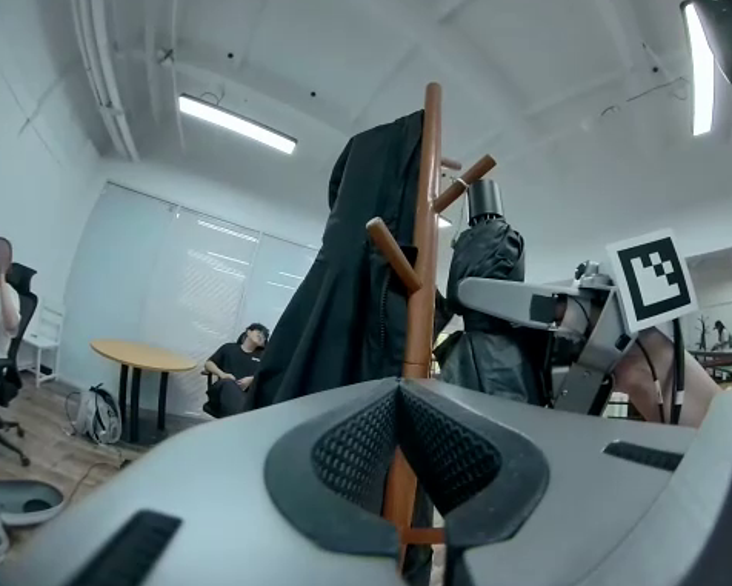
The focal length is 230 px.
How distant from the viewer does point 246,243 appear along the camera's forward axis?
3013 millimetres

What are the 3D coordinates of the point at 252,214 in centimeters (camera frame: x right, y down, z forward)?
(-159.6, -105.9, 302.6)

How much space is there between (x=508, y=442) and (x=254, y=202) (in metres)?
3.626

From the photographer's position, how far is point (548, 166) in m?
2.326

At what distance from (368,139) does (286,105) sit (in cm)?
294.1

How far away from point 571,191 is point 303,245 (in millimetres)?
3873

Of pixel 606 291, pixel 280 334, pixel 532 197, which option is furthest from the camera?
pixel 532 197

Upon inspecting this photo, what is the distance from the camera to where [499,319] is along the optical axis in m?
0.188

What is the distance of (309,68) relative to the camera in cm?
186.3

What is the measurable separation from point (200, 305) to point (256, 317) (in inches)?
28.67

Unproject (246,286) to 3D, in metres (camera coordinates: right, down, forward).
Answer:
(-1.608, -0.063, 3.028)

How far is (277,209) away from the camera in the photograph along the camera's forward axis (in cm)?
322.7

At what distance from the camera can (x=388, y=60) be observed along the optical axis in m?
1.694

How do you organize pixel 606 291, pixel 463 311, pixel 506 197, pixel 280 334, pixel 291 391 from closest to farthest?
pixel 606 291 → pixel 463 311 → pixel 291 391 → pixel 280 334 → pixel 506 197

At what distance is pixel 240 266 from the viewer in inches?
116.78

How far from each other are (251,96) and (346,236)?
3.223m

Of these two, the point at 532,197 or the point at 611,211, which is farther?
the point at 532,197

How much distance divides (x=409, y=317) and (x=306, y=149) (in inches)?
140.81

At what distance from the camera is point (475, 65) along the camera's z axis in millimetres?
1516

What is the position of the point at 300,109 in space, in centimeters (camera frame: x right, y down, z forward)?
(-87.7, -222.6, 236.8)

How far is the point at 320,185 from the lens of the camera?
141.38 inches

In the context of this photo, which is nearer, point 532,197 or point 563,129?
point 563,129

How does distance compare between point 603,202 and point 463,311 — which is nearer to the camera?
point 463,311
